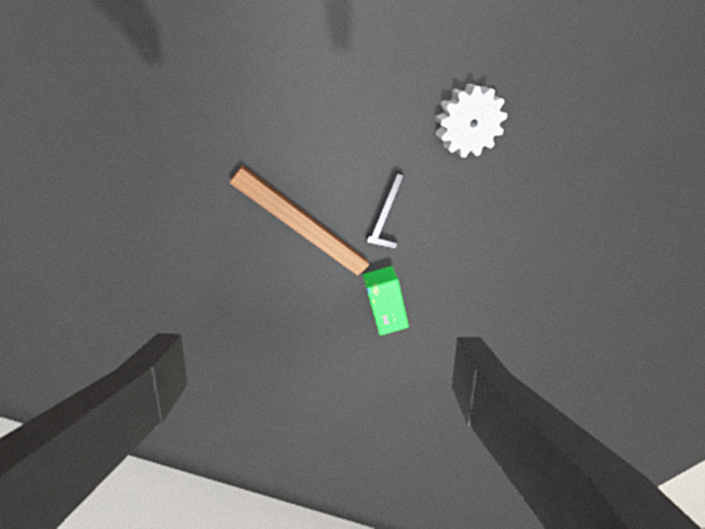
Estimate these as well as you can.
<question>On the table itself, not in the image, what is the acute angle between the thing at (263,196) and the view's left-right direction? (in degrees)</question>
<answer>Around 43°.</answer>
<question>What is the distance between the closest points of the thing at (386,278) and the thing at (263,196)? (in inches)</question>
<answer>Around 0.3 inches.</answer>
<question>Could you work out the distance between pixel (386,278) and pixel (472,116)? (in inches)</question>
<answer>Around 5.8 inches.</answer>
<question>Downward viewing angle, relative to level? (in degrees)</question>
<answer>Around 57°.</answer>
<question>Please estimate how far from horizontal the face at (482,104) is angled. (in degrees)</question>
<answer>Around 0°.</answer>
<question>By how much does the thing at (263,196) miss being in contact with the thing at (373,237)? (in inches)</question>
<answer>Around 0.5 inches.</answer>
